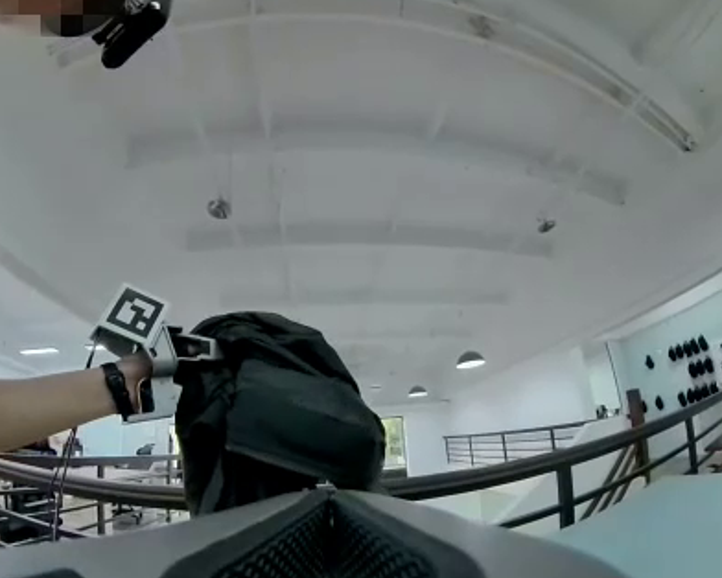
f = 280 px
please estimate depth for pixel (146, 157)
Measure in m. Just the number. 2.09
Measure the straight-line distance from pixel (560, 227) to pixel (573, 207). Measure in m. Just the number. 0.41
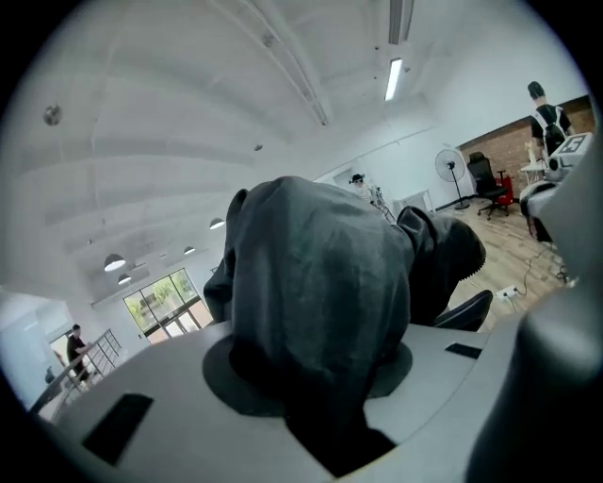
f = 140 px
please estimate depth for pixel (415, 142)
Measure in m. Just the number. 2.61
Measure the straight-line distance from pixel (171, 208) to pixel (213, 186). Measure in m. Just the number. 1.52
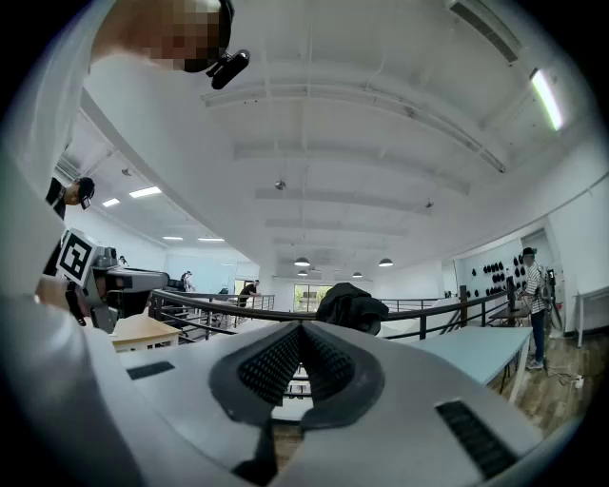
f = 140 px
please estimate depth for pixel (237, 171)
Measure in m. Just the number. 2.69
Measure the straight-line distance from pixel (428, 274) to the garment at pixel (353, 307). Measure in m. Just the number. 5.39
